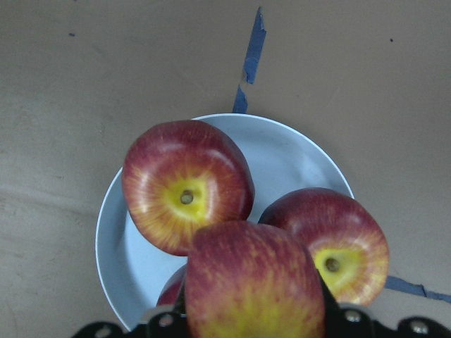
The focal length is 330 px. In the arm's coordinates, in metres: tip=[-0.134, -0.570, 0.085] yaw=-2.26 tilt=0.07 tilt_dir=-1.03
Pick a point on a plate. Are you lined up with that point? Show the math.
Plate: pixel (287, 162)
Where the gripper would land: (241, 245)
Offset right in the picture ≈ 0.033 m
Offset up in the picture ≈ 0.061 m
Picture right, in the arm's axes = (cos(yaw), sin(yaw)) = (cos(-2.26), sin(-2.26)) = (-0.636, -0.772)
Picture up, in the arm's axes = (-sin(yaw), cos(yaw)) = (0.772, -0.636)
Move = offset right × picture right + offset up × picture up = 0.033 × (-0.636, -0.772) + 0.061 × (0.772, -0.636) = (0.026, -0.064) m
Goal = tip + move = (-0.134, -0.570) + (0.026, -0.064) = (-0.108, -0.634) m
Length of the move = √(0.026² + (-0.064)²) = 0.069 m
Lined up (within 0.02 m)? 0.069 ≥ 0.02, so no
